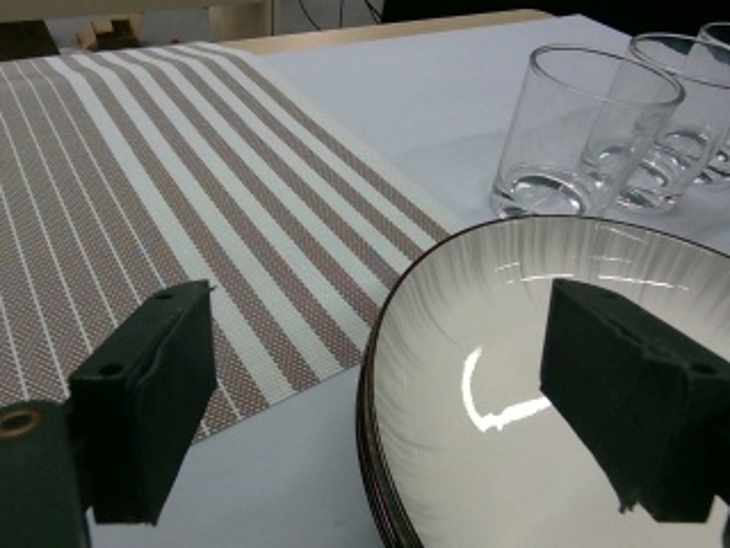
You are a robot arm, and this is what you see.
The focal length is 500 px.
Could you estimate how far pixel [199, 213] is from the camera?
Close to 0.264 metres.

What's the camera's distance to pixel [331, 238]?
Approximately 0.263 metres.

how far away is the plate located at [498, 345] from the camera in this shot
That's 0.201 metres.

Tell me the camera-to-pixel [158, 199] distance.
Looks like 0.269 metres.

